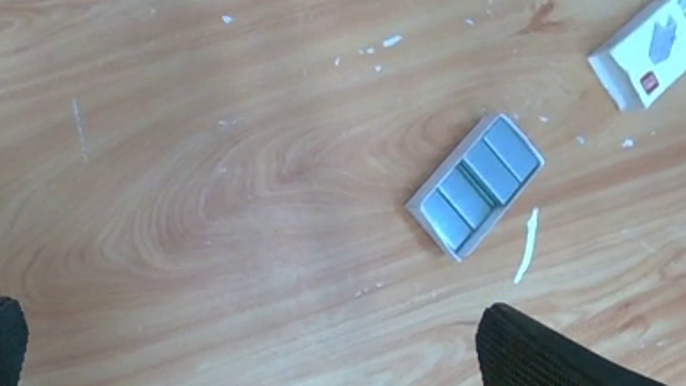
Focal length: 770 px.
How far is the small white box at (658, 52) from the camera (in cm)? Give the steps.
Actual size ≈ 3.3 cm
Edges: (631, 20), (678, 76)
Size in the image = √((678 − 631)² + (76 − 20)²) = 73 px
Distance = focal length × actual size / size in the image = 770 × 3.3 / 73 = 34.8 cm
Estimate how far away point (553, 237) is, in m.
0.339
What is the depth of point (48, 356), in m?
0.275
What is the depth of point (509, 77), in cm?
33.3
